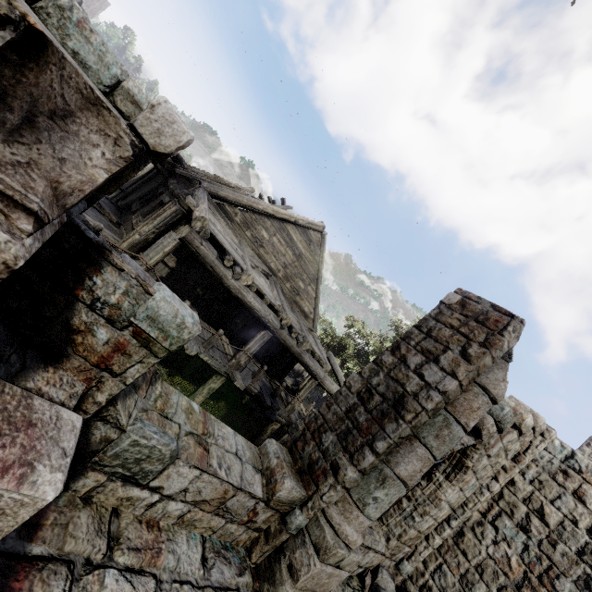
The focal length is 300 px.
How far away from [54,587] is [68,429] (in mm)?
1577

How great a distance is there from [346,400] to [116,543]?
3521mm

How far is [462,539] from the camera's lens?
734 centimetres

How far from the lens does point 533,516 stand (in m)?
6.98

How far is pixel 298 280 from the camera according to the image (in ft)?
43.1

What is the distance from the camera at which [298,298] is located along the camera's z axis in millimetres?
13586

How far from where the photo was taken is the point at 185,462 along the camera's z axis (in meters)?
3.28

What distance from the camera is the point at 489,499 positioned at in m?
7.57

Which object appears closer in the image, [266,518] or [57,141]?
[57,141]

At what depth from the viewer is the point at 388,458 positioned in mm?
4469

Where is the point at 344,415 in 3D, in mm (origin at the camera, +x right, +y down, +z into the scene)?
(817, 2016, 4980)

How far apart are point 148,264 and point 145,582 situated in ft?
20.4

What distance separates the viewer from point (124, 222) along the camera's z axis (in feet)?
35.5

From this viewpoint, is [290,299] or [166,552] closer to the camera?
[166,552]

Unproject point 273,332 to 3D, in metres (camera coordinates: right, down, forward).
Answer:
(-0.82, 1.32, 10.70)

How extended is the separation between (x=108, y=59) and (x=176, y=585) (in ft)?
16.1

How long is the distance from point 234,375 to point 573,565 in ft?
30.1

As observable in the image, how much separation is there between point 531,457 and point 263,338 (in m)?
8.14

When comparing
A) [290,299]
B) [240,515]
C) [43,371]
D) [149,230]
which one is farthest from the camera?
[290,299]

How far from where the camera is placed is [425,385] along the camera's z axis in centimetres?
462

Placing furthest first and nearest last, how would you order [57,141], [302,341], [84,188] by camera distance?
[302,341] → [84,188] → [57,141]

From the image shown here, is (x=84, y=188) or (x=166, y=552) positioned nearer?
(x=84, y=188)

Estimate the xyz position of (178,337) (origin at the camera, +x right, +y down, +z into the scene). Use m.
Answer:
(-0.92, 0.32, 2.33)
